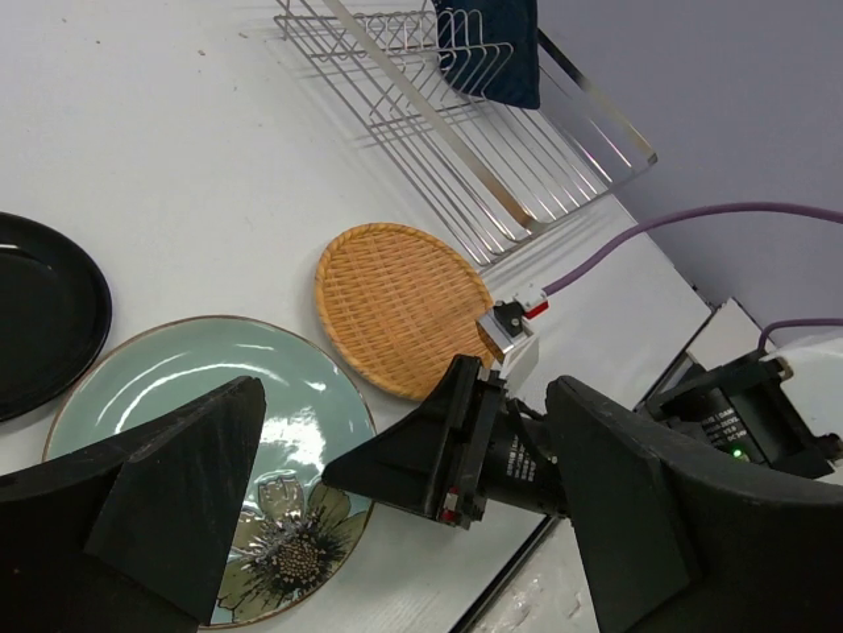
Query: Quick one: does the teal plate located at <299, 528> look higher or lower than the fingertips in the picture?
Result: In the picture, the teal plate located at <299, 528> appears lower than the fingertips.
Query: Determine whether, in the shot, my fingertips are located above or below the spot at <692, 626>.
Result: In the shot, the fingertips are above the spot at <692, 626>.
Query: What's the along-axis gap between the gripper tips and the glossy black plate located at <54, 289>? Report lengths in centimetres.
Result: 14.7 cm or so.
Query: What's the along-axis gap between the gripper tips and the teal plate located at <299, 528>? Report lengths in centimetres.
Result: 2.4 cm or so.
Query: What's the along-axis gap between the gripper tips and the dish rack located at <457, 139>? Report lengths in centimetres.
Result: 35.5 cm or so.
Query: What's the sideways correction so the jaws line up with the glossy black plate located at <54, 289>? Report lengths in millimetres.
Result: Approximately 236 mm to the left.
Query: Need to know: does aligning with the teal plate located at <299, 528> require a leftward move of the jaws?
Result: yes
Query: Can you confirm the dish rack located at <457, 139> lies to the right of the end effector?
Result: yes
